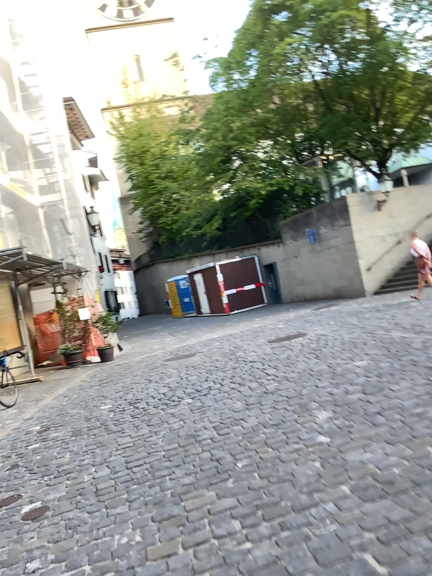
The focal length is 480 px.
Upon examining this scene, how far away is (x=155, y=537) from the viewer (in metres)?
2.63

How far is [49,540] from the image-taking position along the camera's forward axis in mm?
2867

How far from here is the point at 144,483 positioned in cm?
340

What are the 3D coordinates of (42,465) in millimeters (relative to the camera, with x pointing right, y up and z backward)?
(-1542, -1648, -4273)

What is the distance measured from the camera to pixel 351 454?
312cm

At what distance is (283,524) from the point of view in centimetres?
245

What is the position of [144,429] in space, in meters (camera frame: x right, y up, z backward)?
(-0.70, -1.45, -4.69)

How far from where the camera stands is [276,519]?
2.51 metres

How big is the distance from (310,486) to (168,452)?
1.47 m

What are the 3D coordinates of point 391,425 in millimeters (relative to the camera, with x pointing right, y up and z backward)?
(1284, -1043, -3469)

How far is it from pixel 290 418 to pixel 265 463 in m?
0.91

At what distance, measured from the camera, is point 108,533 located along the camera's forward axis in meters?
2.80

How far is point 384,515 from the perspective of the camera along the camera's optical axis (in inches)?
92.1

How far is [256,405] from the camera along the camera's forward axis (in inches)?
187
